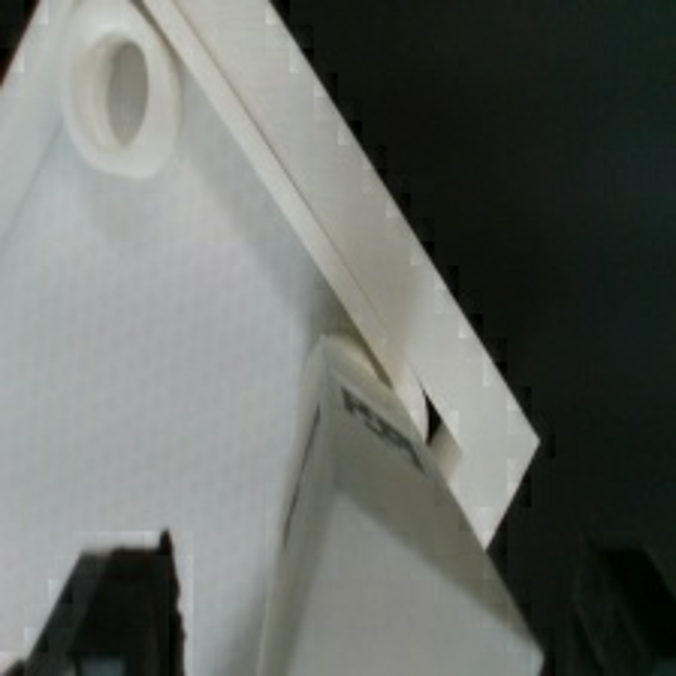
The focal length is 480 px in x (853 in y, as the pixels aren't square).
distance from camera to the leg at pixel <393, 529>?
Looks like 61 millimetres.
How much distance separates the camera from the surface at <242, 599>?
Depth: 196 millimetres.
Need depth of the round corner socket at pixel <122, 92> from the camera.
I'd estimate 180 millimetres.
Give the range difference of the surface at <46, 417> relative to the surface at <333, 427>.
It's 104 millimetres deeper.
